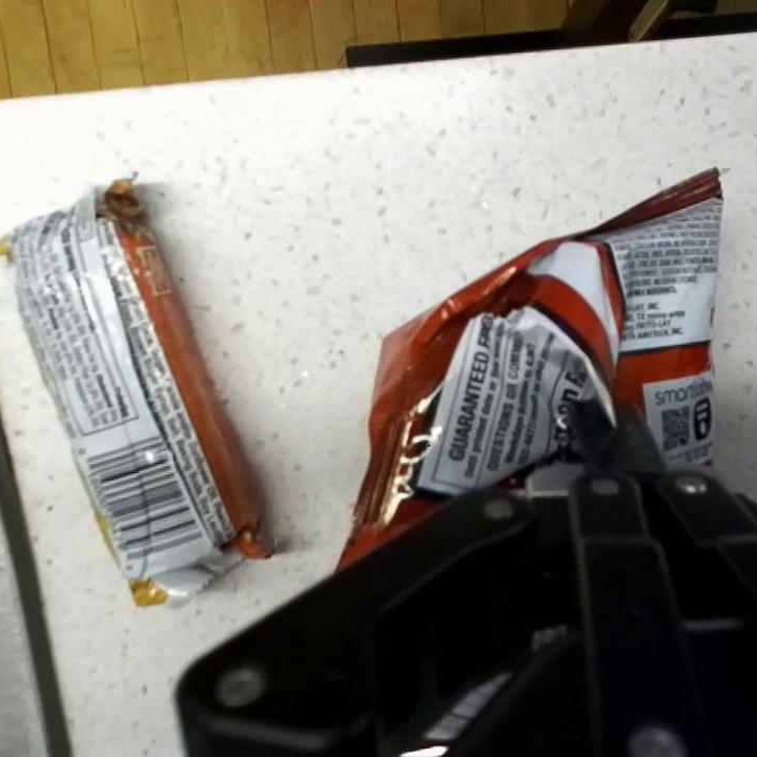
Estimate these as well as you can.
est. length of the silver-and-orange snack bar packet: 4.6 in.
